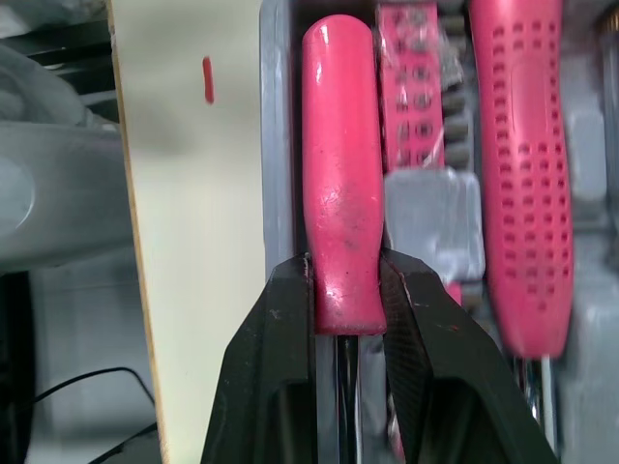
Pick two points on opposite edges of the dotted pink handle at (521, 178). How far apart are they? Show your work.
Physical size: about 2.2 cm
Endpoints: (481, 180), (567, 177)
Size in the image = sqrt((567 - 481)^2 + (180 - 177)^2) = 86 px
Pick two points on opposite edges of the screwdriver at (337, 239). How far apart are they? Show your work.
Physical size: about 1.8 cm
Endpoints: (308, 240), (380, 239)
Size in the image = sqrt((380 - 308)^2 + (240 - 239)^2) = 72 px
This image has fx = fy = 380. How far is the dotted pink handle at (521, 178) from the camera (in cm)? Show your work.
Depth = focal length * physical size / size in the image = 380 * 2.2 / 86 = 9.7 cm
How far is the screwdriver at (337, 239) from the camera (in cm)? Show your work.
Depth = focal length * physical size / size in the image = 380 * 1.8 / 72 = 9.5 cm
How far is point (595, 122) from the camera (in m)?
0.103
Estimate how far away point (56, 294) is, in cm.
77.2
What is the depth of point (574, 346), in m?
0.099
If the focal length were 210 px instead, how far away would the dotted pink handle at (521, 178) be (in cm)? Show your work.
Depth = focal length * physical size / size in the image = 210 * 2.2 / 86 = 5.4 cm
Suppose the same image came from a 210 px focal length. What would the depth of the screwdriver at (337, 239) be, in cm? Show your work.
Depth = focal length * physical size / size in the image = 210 * 1.8 / 72 = 5.2 cm
